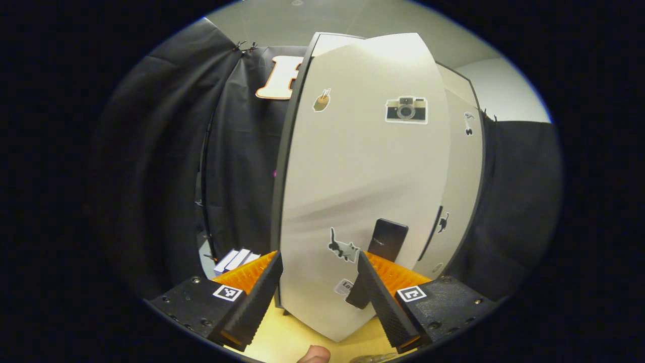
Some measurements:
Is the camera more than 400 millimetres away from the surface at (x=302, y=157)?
No
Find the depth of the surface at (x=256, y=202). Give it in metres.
0.665 metres
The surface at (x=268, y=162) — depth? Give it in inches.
25.1 inches
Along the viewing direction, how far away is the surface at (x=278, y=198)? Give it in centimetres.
29.4 centimetres
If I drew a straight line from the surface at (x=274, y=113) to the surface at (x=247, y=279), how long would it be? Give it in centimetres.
66.6 centimetres
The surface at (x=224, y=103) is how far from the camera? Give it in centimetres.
53.7 centimetres
